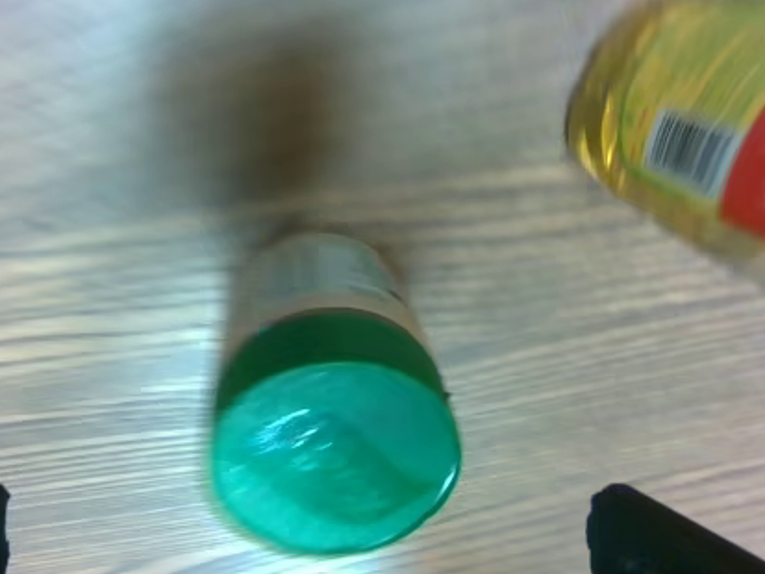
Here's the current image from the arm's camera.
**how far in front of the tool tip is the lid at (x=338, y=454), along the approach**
4.5 cm

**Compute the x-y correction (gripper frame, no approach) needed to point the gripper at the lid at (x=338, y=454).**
right by 0.6 cm, then down by 2.6 cm

